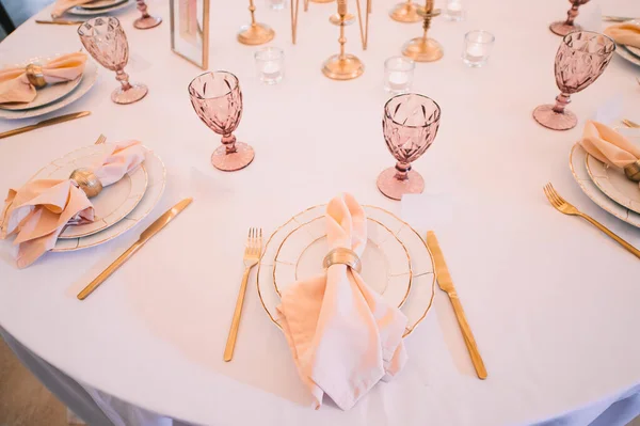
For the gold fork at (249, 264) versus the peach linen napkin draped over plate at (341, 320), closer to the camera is the peach linen napkin draped over plate.
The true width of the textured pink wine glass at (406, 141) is 0.079 m.
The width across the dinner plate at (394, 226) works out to 0.244 m.
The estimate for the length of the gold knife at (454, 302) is 0.225 m.
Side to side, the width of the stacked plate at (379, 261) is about 0.244 m.
